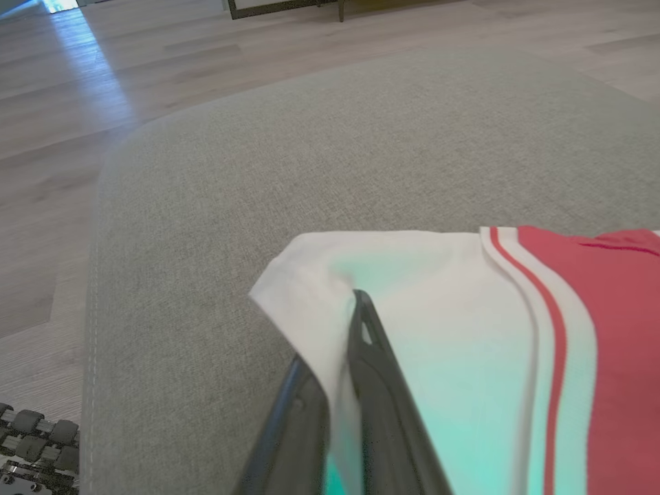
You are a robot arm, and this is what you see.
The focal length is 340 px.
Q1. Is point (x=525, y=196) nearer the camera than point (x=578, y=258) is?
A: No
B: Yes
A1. A

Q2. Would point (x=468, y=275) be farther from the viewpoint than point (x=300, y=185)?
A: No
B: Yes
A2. A

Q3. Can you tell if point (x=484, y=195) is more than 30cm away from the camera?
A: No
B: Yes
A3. A

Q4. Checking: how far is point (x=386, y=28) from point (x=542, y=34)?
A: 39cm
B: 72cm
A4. B

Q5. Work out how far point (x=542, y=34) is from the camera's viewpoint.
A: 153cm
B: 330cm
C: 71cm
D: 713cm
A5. A

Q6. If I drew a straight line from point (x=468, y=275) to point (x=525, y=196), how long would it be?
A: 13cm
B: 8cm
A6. B

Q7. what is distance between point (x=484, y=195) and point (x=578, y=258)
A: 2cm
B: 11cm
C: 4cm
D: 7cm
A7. D

